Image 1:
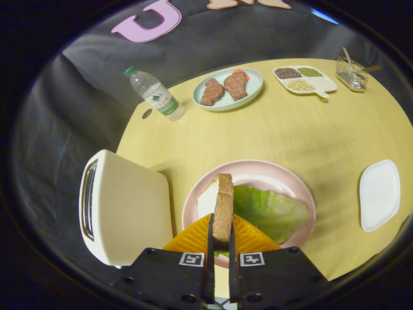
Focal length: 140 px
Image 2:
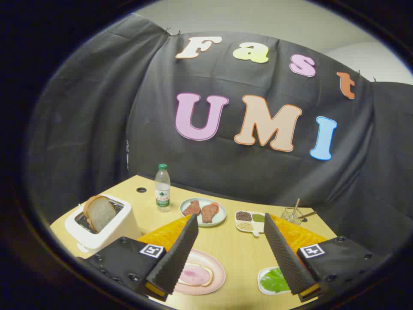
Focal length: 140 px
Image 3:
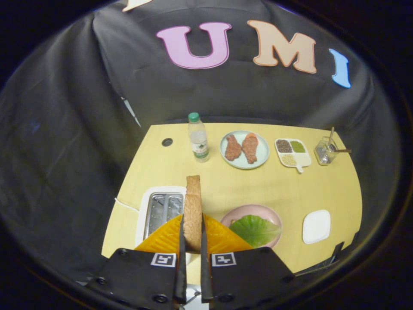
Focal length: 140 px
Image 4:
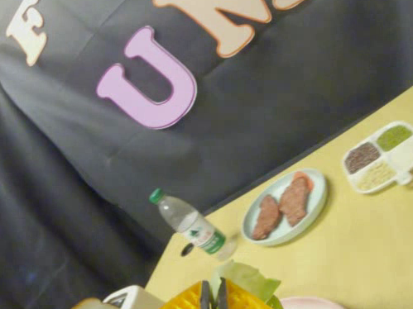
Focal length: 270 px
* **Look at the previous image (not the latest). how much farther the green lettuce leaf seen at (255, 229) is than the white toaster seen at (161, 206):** 4.6 centimetres
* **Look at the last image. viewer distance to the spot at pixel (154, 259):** 98.0 centimetres
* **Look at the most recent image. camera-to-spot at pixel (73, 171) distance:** 99.6 centimetres
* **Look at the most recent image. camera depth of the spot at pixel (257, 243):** 48.8 centimetres
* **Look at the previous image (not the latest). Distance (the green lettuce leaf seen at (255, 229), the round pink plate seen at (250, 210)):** 7.4 centimetres
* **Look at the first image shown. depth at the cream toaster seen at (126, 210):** 17.8 centimetres
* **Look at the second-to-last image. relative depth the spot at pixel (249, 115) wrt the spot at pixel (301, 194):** 33.3 centimetres
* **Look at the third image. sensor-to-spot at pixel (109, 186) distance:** 64.8 centimetres
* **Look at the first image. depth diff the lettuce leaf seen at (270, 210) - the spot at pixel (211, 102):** -18.1 centimetres
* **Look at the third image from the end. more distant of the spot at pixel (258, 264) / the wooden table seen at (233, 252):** the wooden table seen at (233, 252)
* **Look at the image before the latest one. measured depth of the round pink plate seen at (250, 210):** 39.3 centimetres
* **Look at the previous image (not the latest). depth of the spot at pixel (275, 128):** 67.1 centimetres
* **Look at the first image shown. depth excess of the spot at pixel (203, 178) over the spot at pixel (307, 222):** 10.2 centimetres
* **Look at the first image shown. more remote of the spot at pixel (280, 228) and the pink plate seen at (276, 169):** the pink plate seen at (276, 169)
